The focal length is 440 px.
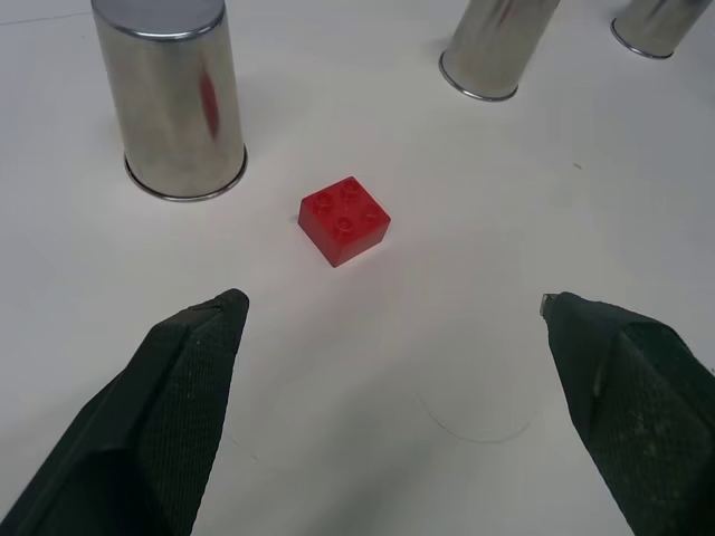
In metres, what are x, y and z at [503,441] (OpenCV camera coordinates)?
(0.061, 0.072, 0.184)

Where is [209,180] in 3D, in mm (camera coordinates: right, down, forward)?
(-74, -45, 220)

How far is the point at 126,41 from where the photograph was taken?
0.160 metres

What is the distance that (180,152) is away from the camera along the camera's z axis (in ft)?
0.659

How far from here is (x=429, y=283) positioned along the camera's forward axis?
0.737 ft

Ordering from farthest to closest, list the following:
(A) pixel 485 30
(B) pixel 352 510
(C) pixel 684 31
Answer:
(C) pixel 684 31
(A) pixel 485 30
(B) pixel 352 510

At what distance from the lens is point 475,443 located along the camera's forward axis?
7.24 inches

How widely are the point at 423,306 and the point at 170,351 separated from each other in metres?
0.160

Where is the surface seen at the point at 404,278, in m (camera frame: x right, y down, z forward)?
(0.024, 0.004, 0.224)

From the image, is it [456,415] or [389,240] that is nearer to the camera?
[456,415]

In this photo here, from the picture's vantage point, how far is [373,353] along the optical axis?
0.200m

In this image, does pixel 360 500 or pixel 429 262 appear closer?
pixel 360 500

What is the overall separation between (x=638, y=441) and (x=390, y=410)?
0.127m

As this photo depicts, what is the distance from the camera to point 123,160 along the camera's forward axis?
22.7cm

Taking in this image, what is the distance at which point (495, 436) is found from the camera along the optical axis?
18.5 cm

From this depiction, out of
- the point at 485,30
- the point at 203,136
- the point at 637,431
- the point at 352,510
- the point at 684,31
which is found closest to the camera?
the point at 637,431

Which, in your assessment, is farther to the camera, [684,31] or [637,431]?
[684,31]

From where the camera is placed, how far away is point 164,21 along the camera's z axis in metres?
0.161

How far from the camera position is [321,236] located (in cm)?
21.4

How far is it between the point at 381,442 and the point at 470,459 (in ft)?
0.124

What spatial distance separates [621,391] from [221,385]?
0.232 ft

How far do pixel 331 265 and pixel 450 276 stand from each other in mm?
62

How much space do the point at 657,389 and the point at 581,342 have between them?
0.064 feet
